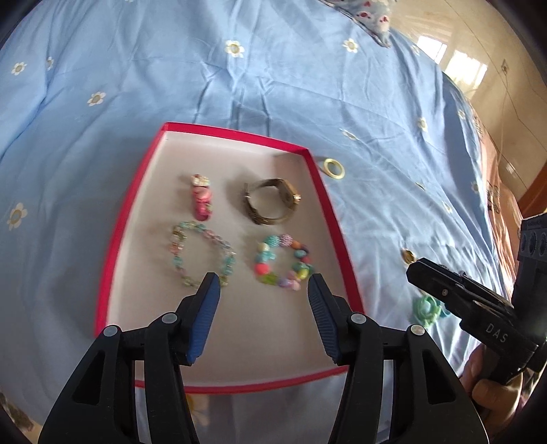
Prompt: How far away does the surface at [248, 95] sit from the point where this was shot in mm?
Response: 393

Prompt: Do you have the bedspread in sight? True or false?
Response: true

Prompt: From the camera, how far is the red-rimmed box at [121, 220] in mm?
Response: 146

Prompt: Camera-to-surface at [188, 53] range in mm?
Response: 317

